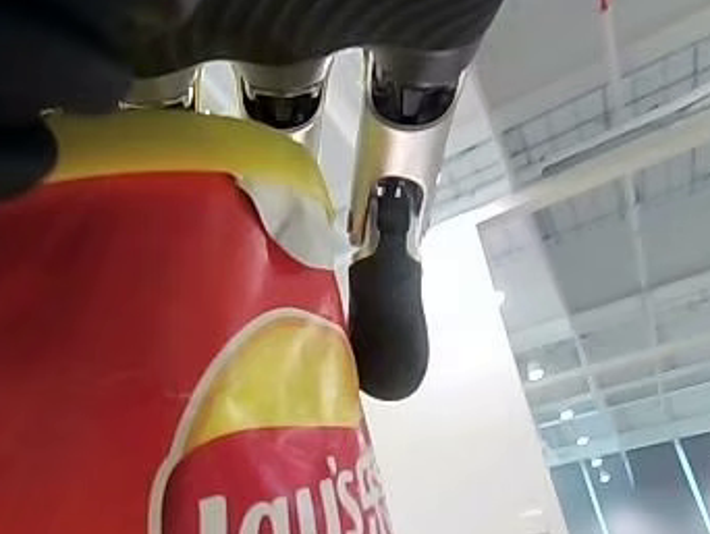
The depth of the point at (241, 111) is 132 millimetres.
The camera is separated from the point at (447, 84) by 115 millimetres.
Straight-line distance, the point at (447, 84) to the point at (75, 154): 64 millimetres.
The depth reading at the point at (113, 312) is 71 millimetres.
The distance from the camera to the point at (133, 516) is 65 millimetres.
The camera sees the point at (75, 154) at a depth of 74 millimetres.
